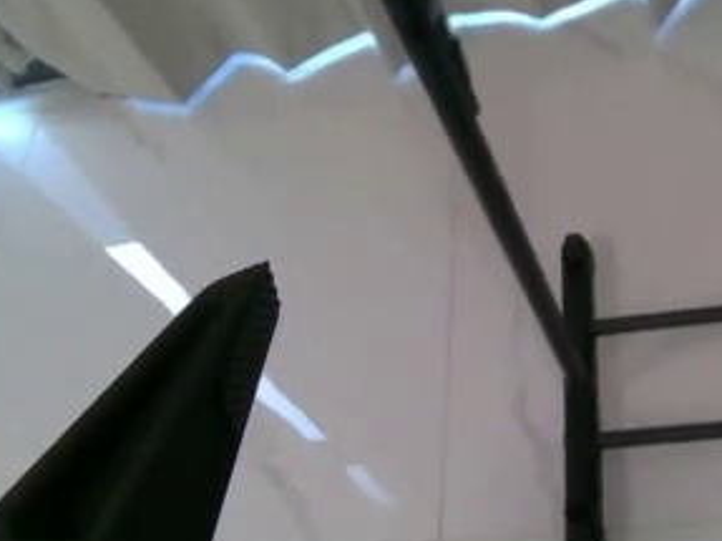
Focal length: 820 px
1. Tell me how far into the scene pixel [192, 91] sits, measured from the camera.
1475 millimeters.
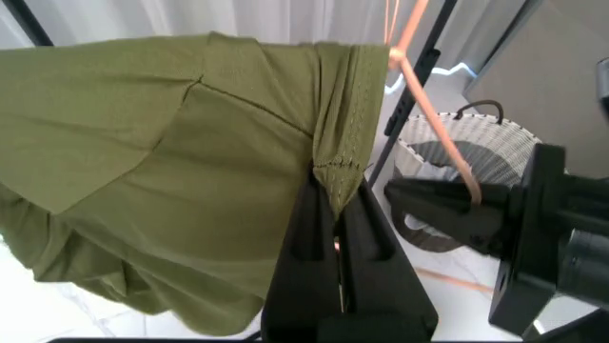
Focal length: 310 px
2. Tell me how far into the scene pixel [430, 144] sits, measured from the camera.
1125 millimeters.
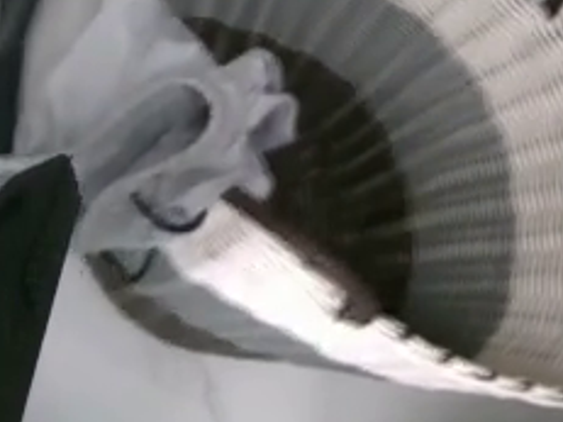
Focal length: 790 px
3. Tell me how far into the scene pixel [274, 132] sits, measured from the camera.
455 millimeters.
